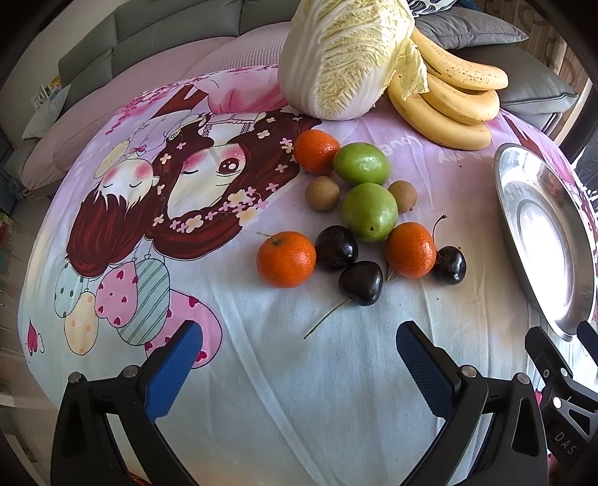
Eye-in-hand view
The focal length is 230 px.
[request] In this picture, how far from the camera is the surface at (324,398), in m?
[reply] 0.122
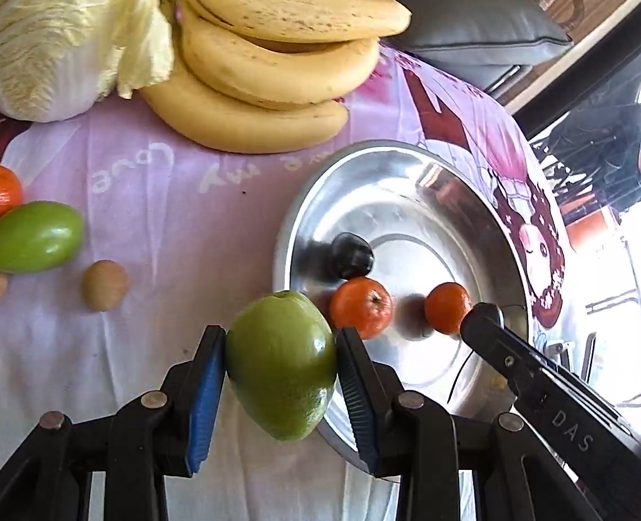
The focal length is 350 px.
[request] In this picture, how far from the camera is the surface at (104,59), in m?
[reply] 0.125
